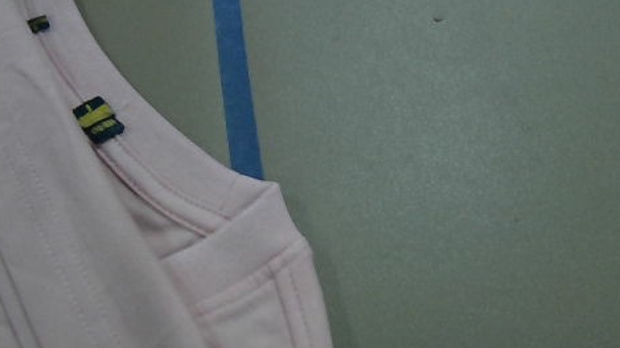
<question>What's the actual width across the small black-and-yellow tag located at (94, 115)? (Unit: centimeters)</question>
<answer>1.1 centimeters</answer>
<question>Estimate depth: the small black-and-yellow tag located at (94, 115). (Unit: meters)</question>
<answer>0.206 meters</answer>
